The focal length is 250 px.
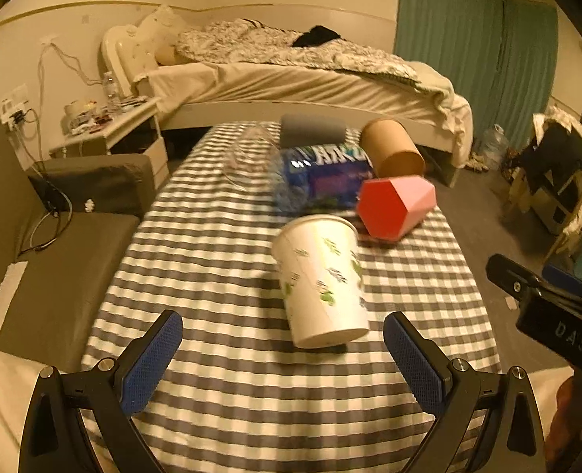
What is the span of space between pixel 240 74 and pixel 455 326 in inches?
50.41

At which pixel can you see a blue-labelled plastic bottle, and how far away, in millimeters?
(318, 177), 247 millimeters

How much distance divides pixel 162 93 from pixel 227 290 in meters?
1.312

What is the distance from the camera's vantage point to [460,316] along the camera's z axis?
0.196m

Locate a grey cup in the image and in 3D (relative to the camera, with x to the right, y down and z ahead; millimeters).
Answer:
(313, 129), at (34, -161, 342)

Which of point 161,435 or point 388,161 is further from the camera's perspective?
point 388,161

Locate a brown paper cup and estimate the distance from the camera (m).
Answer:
(392, 151), 0.293 m

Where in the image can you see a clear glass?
(248,162)

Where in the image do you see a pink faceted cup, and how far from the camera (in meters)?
(397,206), 0.226 meters

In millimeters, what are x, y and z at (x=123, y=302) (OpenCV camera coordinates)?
(-156, 61, 184)

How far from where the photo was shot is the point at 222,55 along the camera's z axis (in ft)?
3.530

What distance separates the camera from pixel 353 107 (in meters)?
1.115

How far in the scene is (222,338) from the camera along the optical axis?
0.176 metres

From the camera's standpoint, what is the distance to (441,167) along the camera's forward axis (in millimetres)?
1460

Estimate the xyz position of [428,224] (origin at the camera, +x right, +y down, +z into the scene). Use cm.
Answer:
(18.3, -1.7, 29.0)

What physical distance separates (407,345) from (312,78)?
125.2cm

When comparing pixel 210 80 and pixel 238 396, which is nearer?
pixel 238 396

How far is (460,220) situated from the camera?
1.166m

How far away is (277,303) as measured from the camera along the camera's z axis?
20.3cm

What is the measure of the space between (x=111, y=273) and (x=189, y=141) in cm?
126.2

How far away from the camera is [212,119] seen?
3.762 ft

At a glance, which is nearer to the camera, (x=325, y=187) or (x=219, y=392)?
(x=219, y=392)

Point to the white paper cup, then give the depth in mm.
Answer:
(322, 280), 154 mm
